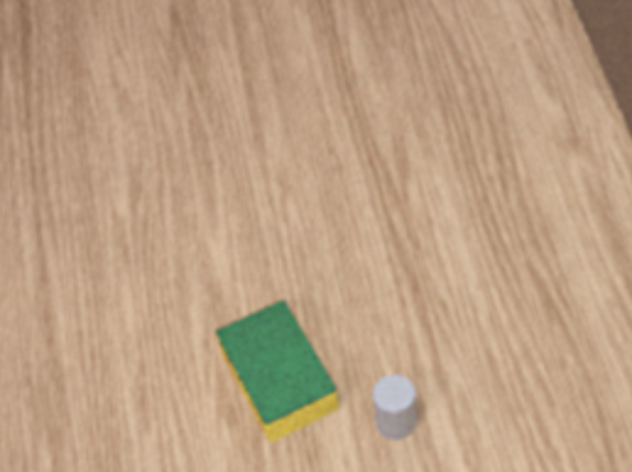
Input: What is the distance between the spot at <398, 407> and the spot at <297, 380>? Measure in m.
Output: ~0.084 meters.
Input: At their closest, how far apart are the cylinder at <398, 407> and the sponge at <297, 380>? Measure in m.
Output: ~0.030 meters.
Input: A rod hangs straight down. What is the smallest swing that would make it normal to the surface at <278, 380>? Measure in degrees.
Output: ~0 deg.
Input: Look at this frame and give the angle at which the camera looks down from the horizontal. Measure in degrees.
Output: ~54 deg.
